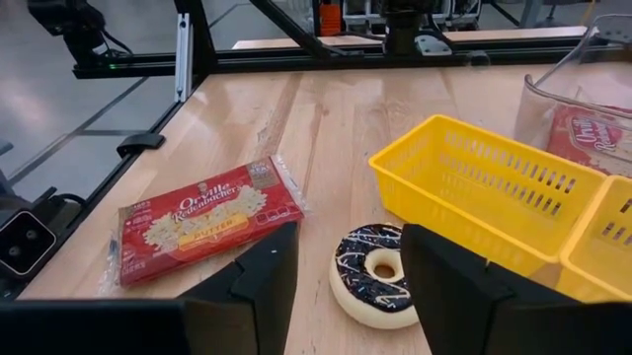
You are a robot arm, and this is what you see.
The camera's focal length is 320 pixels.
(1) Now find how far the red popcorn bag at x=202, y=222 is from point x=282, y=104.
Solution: 10.0 in
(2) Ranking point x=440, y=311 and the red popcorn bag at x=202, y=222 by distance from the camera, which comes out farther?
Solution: the red popcorn bag at x=202, y=222
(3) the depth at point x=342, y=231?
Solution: 11.6 in
